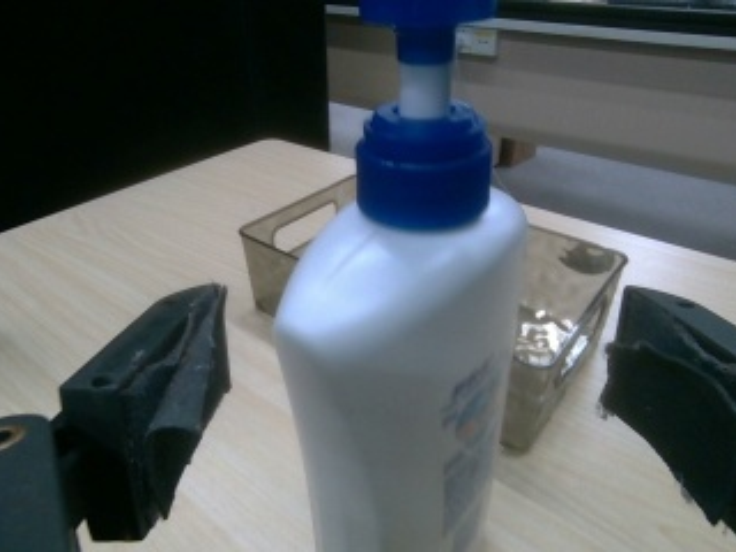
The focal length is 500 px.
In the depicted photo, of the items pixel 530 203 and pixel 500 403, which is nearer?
pixel 500 403

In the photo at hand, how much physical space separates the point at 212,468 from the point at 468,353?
23.1 centimetres

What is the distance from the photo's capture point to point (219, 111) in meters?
1.612

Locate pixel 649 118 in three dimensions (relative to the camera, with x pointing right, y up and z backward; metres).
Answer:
(0.818, 0.457, -1.436)

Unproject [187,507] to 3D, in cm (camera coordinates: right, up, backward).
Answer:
(-10.5, -13.4, -28.8)

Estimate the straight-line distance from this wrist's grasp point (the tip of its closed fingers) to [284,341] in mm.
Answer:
35

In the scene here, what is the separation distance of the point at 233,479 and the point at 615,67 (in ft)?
5.090

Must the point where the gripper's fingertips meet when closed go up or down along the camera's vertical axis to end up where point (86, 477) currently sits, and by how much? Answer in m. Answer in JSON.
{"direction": "down", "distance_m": 0.019}

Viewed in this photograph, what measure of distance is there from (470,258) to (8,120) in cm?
142.9

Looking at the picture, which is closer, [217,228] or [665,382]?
[665,382]

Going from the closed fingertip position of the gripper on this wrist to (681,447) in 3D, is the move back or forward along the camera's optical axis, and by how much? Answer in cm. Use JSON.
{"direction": "back", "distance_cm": 3.3}

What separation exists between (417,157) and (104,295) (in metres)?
0.435

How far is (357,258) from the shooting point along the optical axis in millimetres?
127

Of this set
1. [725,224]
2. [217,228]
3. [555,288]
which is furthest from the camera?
[725,224]

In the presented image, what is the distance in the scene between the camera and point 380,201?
0.417 feet

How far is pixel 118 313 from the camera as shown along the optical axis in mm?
443

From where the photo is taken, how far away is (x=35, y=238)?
563 millimetres

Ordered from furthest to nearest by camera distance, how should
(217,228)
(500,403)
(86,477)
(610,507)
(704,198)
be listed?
1. (704,198)
2. (217,228)
3. (610,507)
4. (500,403)
5. (86,477)

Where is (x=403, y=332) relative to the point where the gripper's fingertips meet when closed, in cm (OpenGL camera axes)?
(-0.1, -0.5, -1.2)

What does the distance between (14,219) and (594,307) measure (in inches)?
56.33

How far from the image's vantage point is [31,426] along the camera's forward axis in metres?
0.062

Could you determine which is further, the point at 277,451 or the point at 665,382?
the point at 277,451

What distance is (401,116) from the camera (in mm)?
123

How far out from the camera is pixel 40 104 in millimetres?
1233

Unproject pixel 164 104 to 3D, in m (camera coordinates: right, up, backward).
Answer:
(-0.600, 0.505, -1.472)

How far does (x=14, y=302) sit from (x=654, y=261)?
24.41 inches

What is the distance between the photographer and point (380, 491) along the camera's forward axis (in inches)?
6.05
